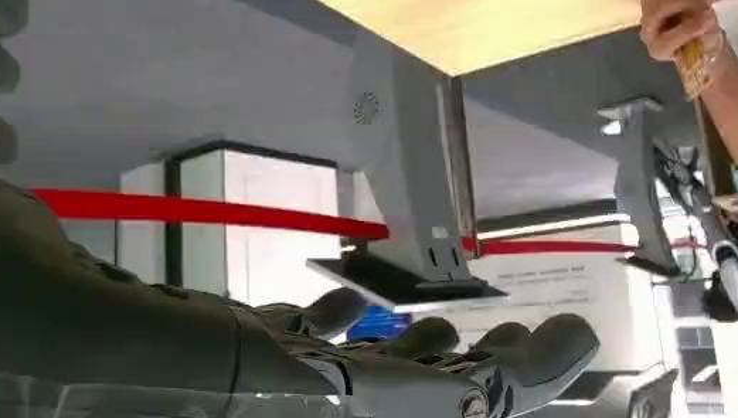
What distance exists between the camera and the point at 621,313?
757.0 cm

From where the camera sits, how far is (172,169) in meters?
3.91

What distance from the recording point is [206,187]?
3.70 meters

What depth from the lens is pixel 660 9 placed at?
53.5 cm

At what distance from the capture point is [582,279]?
7.79 meters
